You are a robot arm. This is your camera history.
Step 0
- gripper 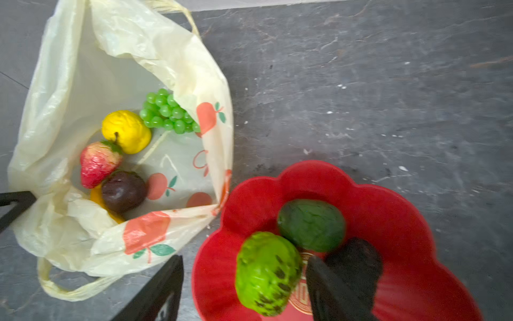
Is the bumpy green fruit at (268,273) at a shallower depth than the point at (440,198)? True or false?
true
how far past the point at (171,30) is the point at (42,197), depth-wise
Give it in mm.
40 mm
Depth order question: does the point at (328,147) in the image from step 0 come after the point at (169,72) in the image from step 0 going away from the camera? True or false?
true
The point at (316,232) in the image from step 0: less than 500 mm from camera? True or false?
true
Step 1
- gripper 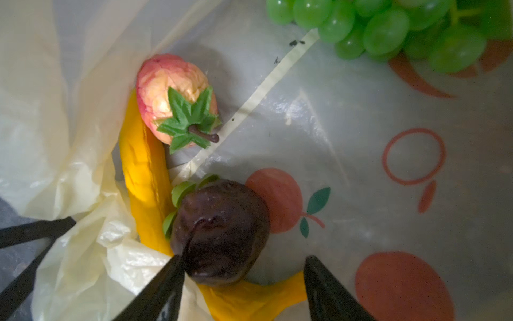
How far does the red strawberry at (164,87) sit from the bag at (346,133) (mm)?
117 mm
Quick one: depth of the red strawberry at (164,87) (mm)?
107 mm
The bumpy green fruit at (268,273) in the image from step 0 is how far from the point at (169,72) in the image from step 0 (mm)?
234 mm
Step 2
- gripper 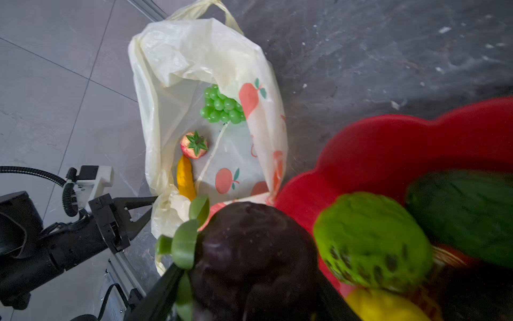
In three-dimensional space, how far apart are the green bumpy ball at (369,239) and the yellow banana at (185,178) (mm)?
307 mm
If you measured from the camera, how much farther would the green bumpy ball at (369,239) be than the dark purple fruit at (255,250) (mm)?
49 mm
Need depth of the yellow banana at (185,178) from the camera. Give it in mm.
351 mm
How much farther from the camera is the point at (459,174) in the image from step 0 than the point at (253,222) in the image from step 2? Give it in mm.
154 mm
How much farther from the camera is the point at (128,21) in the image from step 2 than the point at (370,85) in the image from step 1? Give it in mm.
451 mm
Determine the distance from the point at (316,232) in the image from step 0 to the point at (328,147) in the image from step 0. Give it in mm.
131 mm
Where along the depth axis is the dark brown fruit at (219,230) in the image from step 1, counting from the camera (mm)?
96 mm
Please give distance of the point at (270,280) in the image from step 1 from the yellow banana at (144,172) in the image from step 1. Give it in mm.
114 mm
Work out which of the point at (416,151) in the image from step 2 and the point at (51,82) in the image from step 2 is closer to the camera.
the point at (416,151) in the image from step 2
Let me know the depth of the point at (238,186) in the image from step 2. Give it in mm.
297 mm
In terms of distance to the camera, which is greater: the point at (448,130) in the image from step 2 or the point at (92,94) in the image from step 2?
the point at (92,94) in the image from step 2
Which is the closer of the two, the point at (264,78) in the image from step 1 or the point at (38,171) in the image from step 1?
the point at (38,171) in the image from step 1
